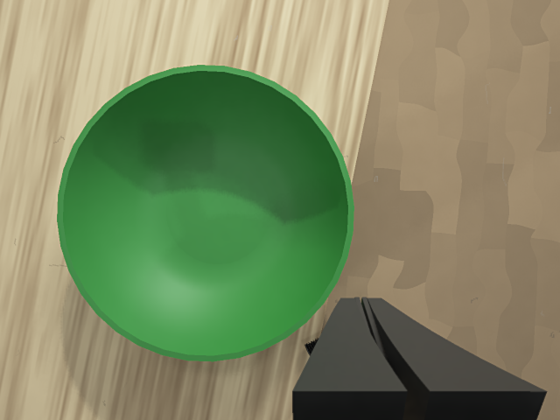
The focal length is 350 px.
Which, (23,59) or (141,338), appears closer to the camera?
(141,338)

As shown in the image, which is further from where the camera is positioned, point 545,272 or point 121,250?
point 545,272

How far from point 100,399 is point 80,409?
13 millimetres

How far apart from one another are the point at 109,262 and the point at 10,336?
0.090 metres

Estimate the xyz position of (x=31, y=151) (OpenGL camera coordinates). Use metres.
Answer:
(-0.151, 0.035, -0.215)

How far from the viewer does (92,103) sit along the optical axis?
0.704 feet

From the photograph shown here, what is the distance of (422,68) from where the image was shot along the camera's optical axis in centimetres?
21.7

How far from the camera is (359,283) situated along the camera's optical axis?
0.218 m

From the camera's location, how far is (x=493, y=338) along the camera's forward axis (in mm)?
219

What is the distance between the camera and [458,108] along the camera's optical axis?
218mm

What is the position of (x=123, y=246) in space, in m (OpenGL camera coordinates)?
(-0.088, -0.021, -0.200)

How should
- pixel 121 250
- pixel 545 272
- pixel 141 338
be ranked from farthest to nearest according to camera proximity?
pixel 545 272 > pixel 121 250 > pixel 141 338

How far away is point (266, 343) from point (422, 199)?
0.126m

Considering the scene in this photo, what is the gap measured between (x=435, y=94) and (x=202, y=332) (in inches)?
7.70

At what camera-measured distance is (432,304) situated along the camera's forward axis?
0.717ft

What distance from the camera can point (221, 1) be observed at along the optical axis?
0.215 meters

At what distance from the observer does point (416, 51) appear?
21.7 cm
